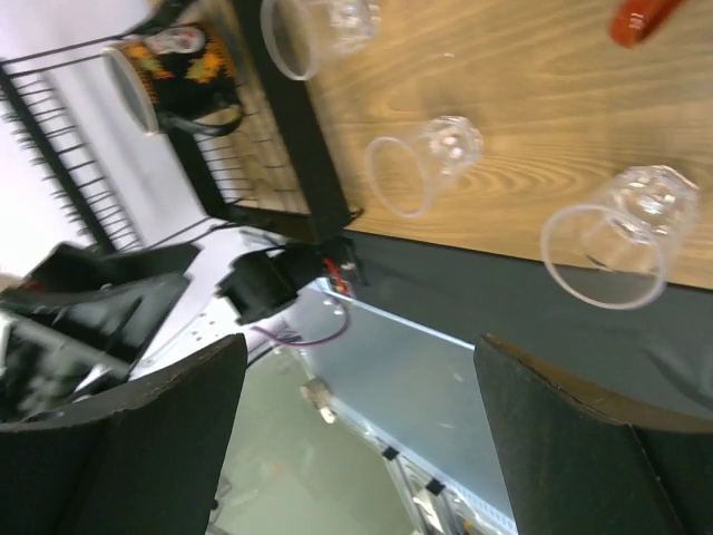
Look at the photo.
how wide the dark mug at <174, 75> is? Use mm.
Approximately 139 mm.
